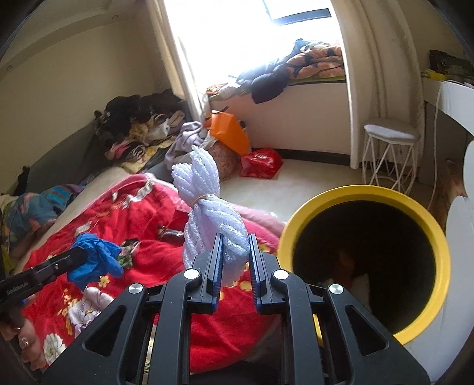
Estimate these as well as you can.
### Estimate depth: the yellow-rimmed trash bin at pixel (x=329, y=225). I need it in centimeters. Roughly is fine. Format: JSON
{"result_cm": 28}

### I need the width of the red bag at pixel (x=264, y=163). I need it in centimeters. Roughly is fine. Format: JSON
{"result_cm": 35}

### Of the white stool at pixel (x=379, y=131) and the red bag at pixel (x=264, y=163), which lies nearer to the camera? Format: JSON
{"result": "white stool"}

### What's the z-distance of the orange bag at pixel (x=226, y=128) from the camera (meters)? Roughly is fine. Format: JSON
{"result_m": 1.42}

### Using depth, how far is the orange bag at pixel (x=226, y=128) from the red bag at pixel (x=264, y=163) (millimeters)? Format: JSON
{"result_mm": 418}

